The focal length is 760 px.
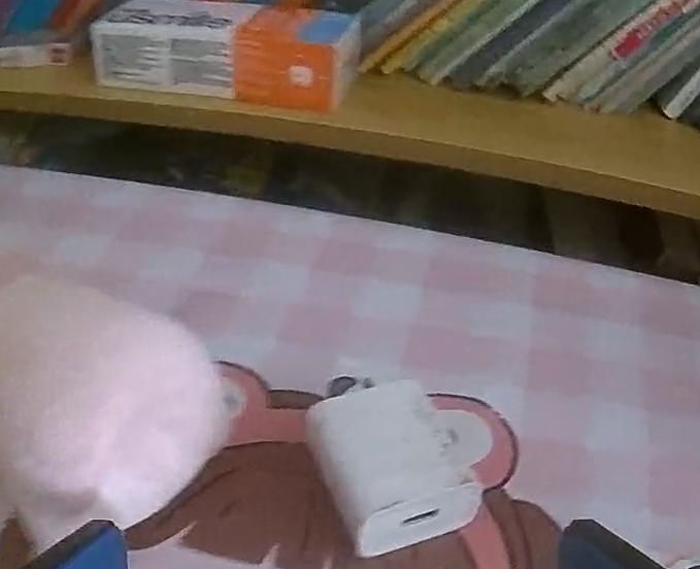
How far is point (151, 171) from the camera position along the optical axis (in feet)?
1.707

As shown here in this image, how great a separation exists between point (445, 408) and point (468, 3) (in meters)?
0.234

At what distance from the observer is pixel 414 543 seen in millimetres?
249

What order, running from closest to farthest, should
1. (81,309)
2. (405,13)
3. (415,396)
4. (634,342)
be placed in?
(81,309) < (415,396) < (634,342) < (405,13)

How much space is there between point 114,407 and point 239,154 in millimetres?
375

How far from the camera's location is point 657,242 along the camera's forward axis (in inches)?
19.55

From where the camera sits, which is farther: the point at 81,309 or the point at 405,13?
the point at 405,13

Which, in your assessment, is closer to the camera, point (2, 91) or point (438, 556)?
point (438, 556)

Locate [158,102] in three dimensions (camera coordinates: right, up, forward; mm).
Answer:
(-107, 103, 415)

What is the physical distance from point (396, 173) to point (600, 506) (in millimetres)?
355

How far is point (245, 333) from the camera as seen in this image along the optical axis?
32.9 centimetres

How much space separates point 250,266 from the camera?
1.198 ft

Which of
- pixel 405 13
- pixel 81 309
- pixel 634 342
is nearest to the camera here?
pixel 81 309

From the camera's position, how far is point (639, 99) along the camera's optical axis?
421mm

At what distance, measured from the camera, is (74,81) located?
436 millimetres

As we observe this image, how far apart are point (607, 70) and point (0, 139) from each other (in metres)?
0.409

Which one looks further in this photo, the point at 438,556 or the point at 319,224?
the point at 319,224

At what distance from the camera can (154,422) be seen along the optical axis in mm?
213

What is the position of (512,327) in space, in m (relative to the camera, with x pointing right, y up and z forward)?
(0.073, -0.019, 0.340)

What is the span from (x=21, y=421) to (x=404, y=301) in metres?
0.190

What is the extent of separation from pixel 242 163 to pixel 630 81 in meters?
0.277

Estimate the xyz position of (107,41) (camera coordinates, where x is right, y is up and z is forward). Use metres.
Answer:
(-0.138, 0.141, 0.413)

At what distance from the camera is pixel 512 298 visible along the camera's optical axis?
35.5 centimetres
